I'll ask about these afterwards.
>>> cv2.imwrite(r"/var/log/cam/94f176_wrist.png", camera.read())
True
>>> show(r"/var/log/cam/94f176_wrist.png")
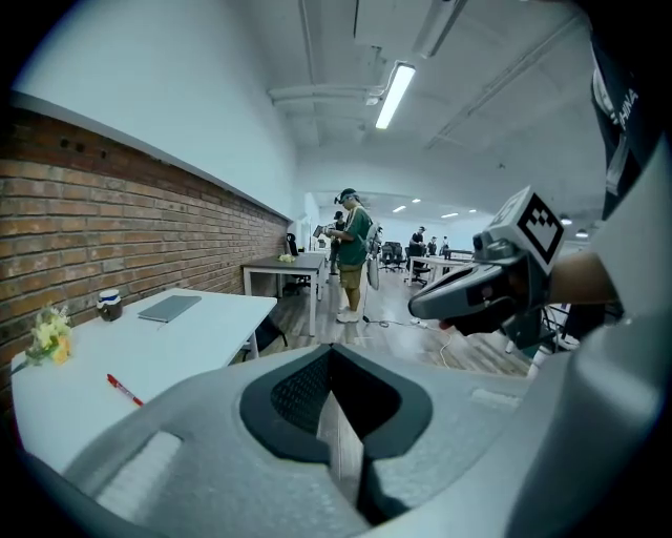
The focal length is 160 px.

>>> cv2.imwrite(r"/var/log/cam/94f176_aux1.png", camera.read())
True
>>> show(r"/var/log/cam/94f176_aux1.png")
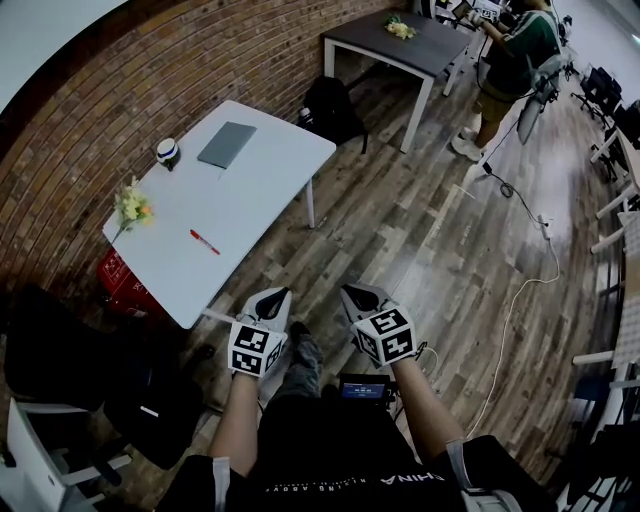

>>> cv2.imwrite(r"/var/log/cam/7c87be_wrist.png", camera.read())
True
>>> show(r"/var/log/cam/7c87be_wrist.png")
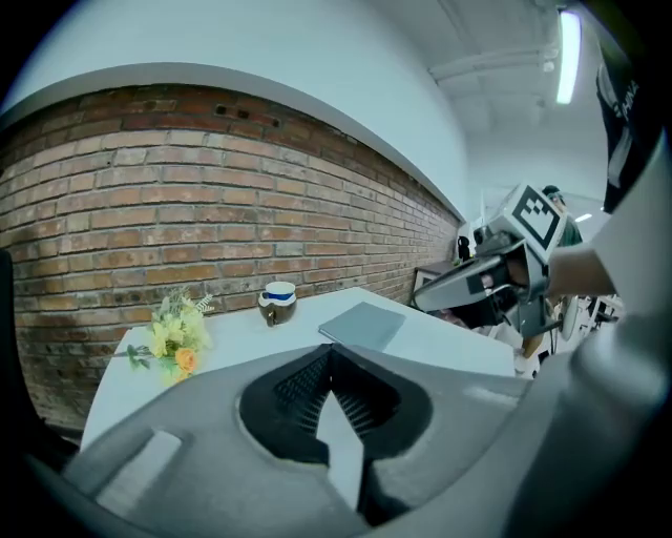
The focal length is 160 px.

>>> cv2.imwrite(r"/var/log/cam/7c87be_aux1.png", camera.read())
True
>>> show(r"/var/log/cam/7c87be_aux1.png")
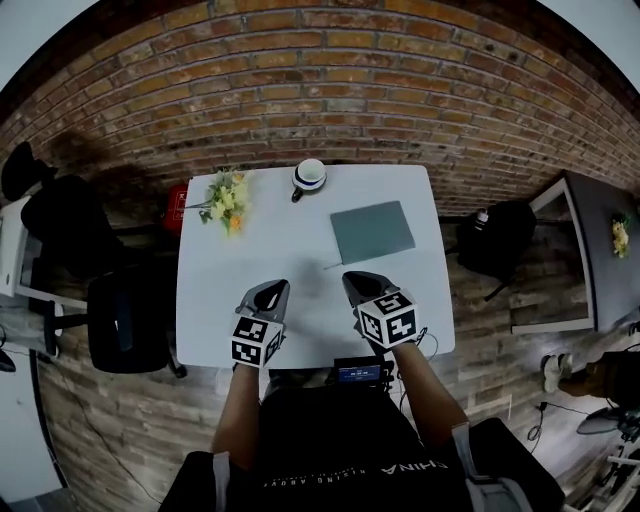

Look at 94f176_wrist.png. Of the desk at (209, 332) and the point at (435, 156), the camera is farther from the point at (435, 156).
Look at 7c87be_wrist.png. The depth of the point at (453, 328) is 0.38 meters.
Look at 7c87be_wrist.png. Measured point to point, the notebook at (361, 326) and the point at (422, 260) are 1.33 meters apart.
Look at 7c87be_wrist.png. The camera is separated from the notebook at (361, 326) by 0.38 meters.
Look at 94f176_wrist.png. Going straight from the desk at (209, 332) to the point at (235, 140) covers 1.43 meters.
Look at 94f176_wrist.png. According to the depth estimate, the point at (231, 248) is 1.34 meters from the camera.
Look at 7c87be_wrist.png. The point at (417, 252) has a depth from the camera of 1.31 meters.
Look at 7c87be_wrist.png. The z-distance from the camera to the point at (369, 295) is 0.61 meters.
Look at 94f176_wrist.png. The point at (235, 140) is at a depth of 0.97 meters.
